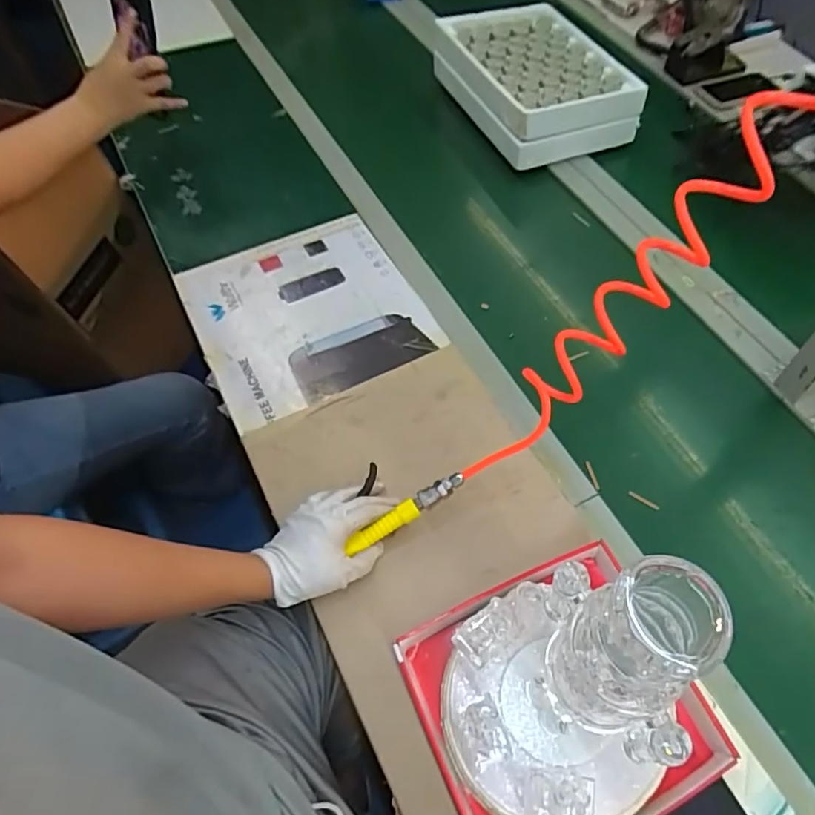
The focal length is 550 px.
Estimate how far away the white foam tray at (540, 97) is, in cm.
100.5
